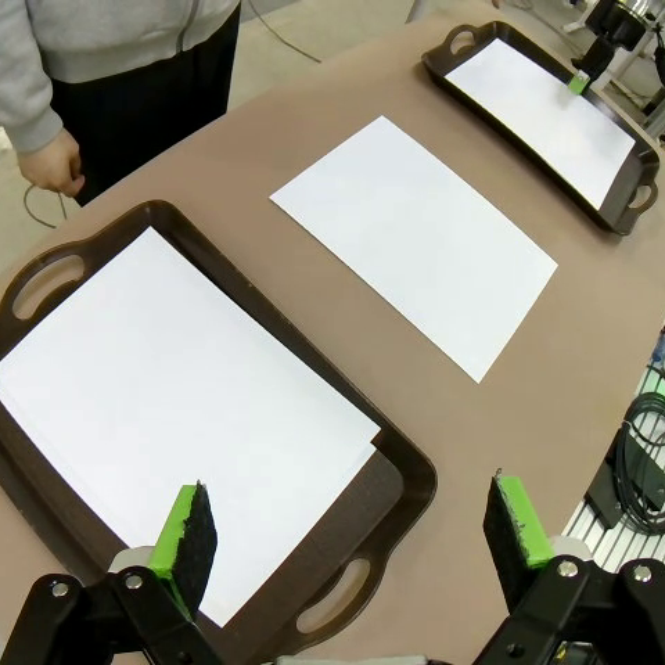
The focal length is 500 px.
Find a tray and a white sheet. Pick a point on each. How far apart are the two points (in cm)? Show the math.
Tray: at (380, 506), depth ≈ 43.0 cm
White sheet: at (388, 208), depth ≈ 55.3 cm
Gap across the image ≈ 29.8 cm
Depth gap = 55.3 − 43.0 = 12.3 cm
Straight-line distance = √(gap across the image² + depth gap²) = √(29.8² + 12.3²) = 32.2 cm
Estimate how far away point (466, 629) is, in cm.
40.7
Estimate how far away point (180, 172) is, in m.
0.508
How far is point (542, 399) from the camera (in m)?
0.514
